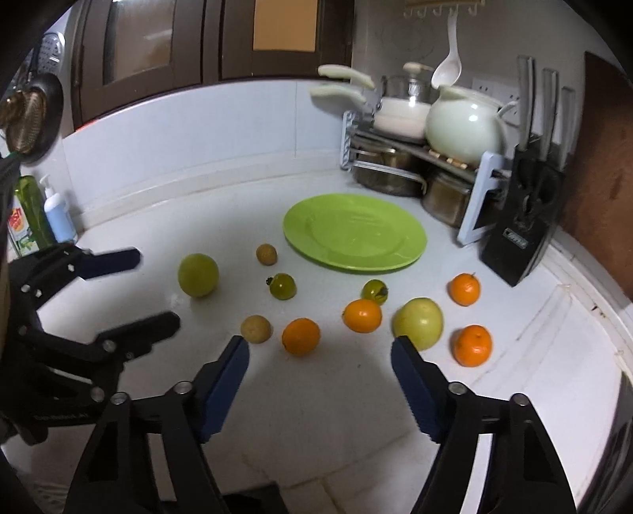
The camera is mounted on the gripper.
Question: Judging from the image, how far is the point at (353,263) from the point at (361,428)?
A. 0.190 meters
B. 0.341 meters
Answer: A. 0.190 meters

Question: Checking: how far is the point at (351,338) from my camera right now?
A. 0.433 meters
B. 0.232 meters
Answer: B. 0.232 meters

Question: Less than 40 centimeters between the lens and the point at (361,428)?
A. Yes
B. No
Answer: A. Yes

